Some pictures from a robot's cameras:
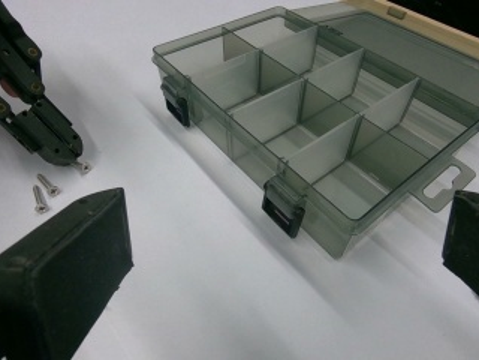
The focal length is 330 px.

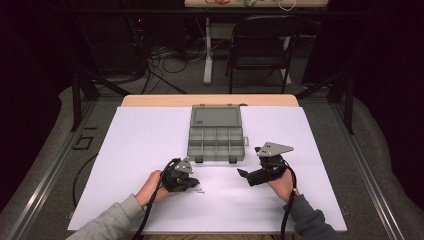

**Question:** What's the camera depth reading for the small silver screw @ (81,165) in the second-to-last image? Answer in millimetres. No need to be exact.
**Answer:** 223mm.

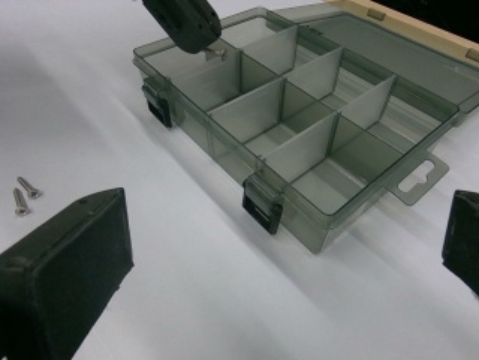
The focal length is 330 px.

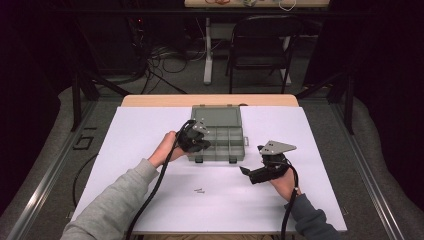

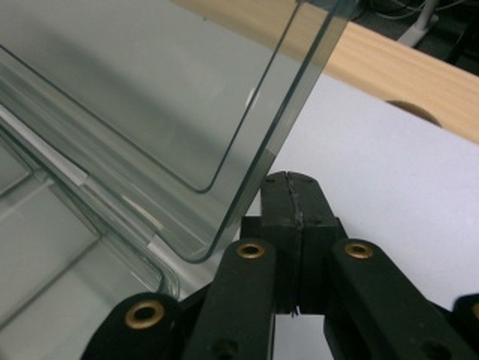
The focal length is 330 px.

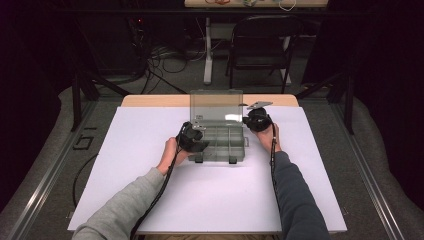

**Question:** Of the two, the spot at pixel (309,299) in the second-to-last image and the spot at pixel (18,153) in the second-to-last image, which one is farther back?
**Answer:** The spot at pixel (18,153) in the second-to-last image.

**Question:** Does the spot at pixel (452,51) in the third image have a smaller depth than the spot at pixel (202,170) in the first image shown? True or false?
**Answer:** False.

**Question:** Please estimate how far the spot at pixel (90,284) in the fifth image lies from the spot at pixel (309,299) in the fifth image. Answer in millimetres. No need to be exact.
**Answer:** 85mm.

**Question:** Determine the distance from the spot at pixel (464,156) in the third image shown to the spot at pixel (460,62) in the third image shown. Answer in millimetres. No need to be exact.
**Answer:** 124mm.

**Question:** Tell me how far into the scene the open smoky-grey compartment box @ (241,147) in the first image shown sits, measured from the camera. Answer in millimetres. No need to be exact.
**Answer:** 198mm.

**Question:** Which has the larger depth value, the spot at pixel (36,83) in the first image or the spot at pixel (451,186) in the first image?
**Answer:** The spot at pixel (36,83) in the first image.

